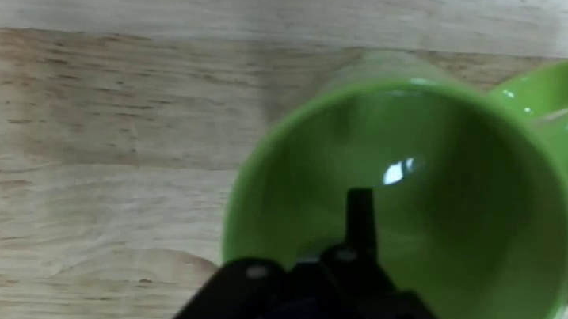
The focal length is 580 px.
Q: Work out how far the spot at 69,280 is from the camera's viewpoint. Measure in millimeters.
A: 259
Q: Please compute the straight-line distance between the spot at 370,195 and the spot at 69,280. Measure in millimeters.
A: 158
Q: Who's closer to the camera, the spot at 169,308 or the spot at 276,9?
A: spot at 276,9
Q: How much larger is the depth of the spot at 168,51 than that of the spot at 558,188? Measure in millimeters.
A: 96
